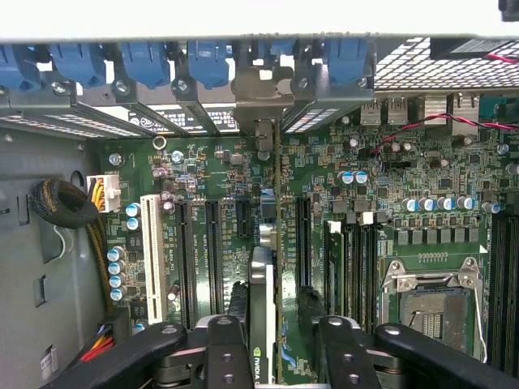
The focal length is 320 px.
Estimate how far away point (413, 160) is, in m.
0.22
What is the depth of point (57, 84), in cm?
10.3
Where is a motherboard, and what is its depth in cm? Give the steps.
Position in the image: (384, 237)
Opposite edges: (110, 274), (492, 225)
Size in pixels = √((492 − 110)² + (274 − 225)²) = 385 px
True size ≈ 27.1 cm
Distance from the camera = focal length × true size / size in pixels = 320 × 27.1 / 385 = 22.5 cm
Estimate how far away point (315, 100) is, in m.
0.11
